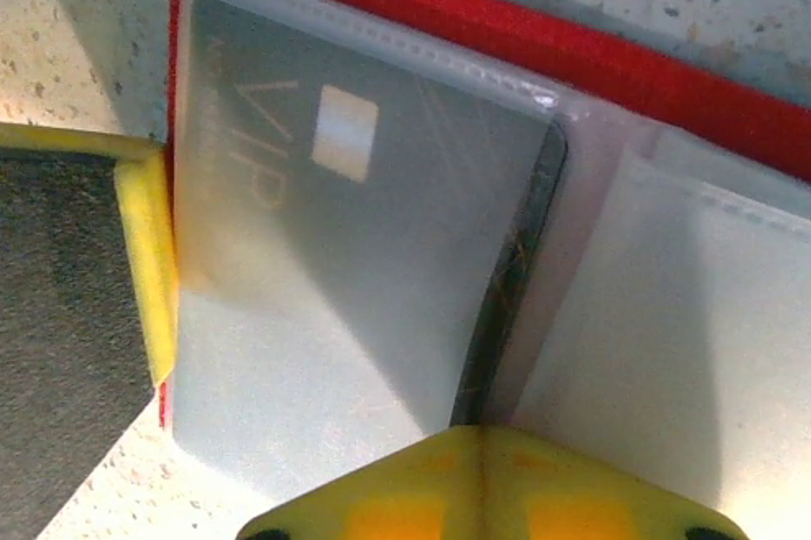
If the red folder at [736, 117] were picked up and set down at the grey credit card marked VIP at [342, 232], it would have traveled across the image to the left.
For the red folder at [736, 117] versus the grey credit card marked VIP at [342, 232] in the camera frame, the vertical direction is up.
